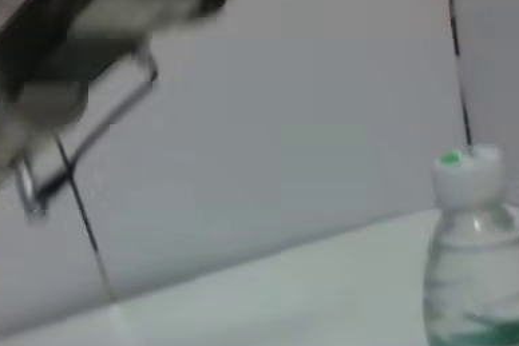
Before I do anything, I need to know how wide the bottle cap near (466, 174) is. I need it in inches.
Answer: 1.2 inches
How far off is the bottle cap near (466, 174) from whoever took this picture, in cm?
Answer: 35.5 centimetres
